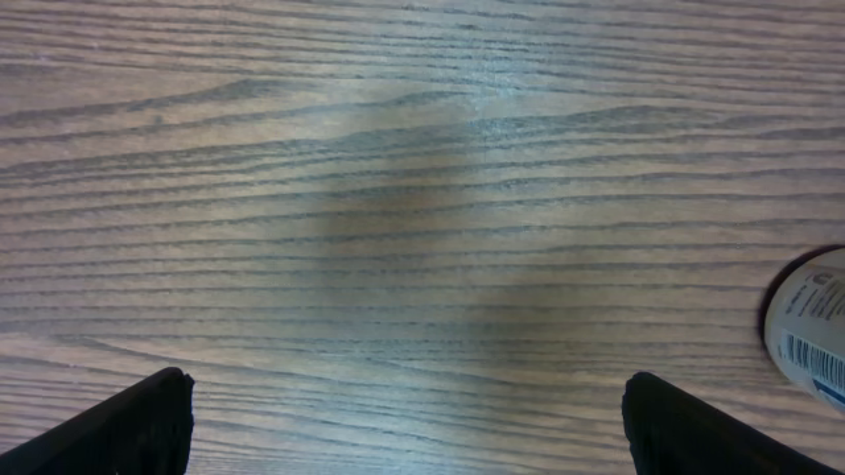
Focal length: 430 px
[INFO] fingertips to the barcode along approach axis (centimeters): 5.8
[INFO] sideways move to the barcode (centimeters; use signs: + is left): -14.8
